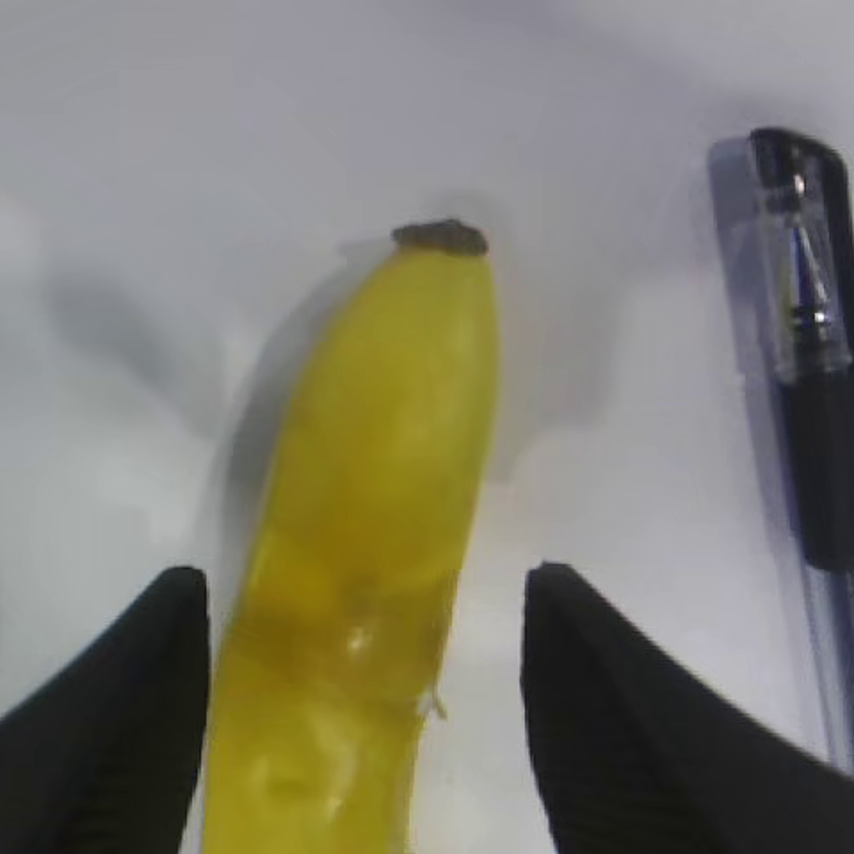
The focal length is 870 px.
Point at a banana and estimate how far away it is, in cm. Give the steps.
Pixel: (374, 536)
Opposite edges: (258, 529), (461, 565)
Size in the image = sqrt((461 - 258)^2 + (565 - 529)^2) = 206 px
Physical size: about 3.1 cm
Depth = focal length * physical size / size in the image = 870 * 3.1 / 206 = 13.1 cm
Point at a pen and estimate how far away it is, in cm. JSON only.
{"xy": [819, 463], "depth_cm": 13.6}
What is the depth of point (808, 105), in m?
0.132
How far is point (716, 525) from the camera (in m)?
0.147
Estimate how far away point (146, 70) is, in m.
0.150
